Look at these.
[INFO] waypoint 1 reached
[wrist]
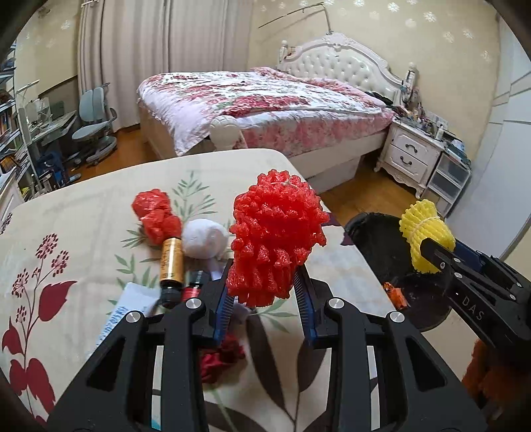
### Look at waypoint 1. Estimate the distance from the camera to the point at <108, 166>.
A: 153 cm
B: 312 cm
A: 153 cm

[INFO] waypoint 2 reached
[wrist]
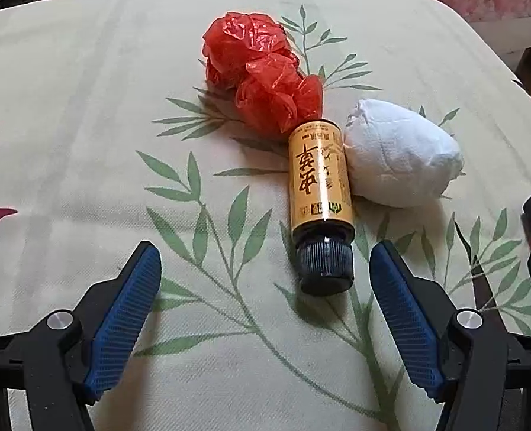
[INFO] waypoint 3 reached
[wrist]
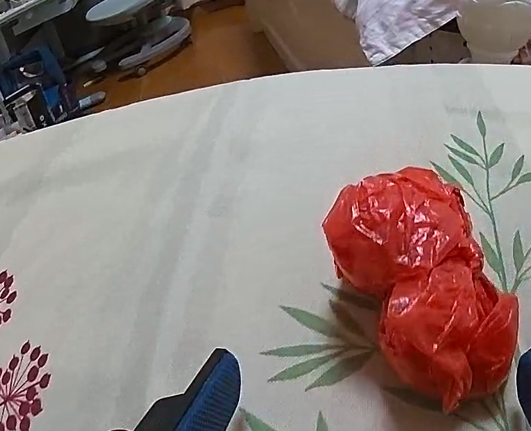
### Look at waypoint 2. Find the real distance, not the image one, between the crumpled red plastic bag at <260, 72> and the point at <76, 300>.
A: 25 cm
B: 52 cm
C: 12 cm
C: 12 cm

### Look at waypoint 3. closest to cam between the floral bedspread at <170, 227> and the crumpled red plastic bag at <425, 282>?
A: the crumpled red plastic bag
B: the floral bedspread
A: the crumpled red plastic bag

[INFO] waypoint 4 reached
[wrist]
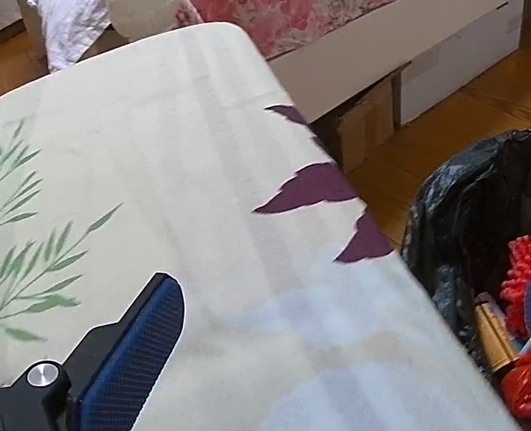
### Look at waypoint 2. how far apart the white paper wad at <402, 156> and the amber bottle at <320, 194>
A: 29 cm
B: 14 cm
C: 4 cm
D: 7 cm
C: 4 cm

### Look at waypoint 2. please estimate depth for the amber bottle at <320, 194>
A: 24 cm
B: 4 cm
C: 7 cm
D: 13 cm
D: 13 cm

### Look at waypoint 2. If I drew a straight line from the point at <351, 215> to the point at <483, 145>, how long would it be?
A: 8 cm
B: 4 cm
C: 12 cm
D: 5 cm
C: 12 cm

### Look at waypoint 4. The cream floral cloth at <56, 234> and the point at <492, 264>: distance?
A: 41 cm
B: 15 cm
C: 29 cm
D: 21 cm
C: 29 cm

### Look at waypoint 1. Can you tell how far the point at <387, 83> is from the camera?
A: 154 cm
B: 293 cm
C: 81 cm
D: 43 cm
A: 154 cm

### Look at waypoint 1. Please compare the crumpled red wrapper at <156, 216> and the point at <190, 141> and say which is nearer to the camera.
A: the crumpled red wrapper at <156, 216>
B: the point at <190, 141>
A: the crumpled red wrapper at <156, 216>

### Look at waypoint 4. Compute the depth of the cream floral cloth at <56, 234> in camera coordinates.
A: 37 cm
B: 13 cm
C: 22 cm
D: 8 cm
C: 22 cm

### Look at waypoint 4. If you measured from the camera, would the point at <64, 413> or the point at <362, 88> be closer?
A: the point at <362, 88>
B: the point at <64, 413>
B: the point at <64, 413>

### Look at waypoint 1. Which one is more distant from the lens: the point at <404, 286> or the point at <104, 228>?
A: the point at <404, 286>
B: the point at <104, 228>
A: the point at <404, 286>

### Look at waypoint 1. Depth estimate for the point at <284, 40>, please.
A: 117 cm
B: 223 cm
B: 223 cm

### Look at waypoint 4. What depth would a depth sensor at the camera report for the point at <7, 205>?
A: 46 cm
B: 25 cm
B: 25 cm

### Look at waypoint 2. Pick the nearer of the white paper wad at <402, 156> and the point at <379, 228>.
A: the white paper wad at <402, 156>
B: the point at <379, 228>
A: the white paper wad at <402, 156>

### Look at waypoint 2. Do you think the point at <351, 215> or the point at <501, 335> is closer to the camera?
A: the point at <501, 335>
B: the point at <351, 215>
A: the point at <501, 335>

